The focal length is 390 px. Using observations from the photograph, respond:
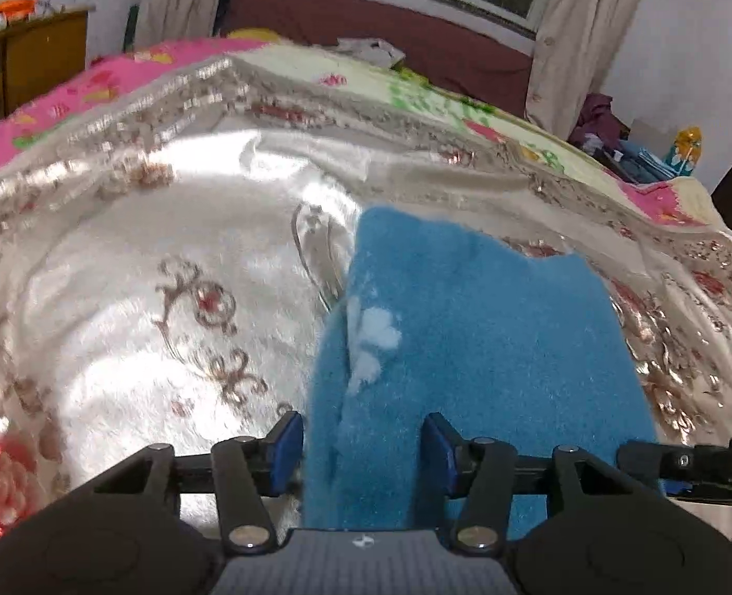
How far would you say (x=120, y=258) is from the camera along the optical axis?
21.9 cm

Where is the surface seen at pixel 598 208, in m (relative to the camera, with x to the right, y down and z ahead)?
(0.477, -0.193, 0.690)

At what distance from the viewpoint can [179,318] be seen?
0.202m

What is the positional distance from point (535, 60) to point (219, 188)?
76.25 inches

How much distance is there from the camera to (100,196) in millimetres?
273

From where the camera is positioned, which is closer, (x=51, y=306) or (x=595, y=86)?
(x=51, y=306)

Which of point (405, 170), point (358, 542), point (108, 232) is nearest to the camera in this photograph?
point (358, 542)

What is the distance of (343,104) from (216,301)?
22.30 inches

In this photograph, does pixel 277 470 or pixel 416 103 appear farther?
pixel 416 103

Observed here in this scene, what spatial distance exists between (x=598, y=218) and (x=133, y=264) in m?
0.749

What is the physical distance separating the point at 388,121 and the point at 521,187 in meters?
0.261

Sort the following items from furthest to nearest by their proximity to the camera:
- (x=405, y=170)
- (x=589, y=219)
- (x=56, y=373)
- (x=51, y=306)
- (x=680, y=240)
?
(x=680, y=240) → (x=589, y=219) → (x=405, y=170) → (x=51, y=306) → (x=56, y=373)

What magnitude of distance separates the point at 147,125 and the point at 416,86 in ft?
2.573

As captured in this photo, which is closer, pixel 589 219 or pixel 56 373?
pixel 56 373

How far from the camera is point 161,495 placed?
0.068 m

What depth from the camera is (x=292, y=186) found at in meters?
0.346

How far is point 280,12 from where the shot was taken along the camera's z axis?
155.3 centimetres

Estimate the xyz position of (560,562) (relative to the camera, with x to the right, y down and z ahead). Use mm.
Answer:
(32, 42, 46)

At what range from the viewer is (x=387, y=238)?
239 millimetres

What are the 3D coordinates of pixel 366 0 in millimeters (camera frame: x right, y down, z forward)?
(6, -1504, 1547)

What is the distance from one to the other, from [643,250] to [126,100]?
92.9 cm

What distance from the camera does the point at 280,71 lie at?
730 millimetres

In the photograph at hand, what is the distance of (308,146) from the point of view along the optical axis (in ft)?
1.267
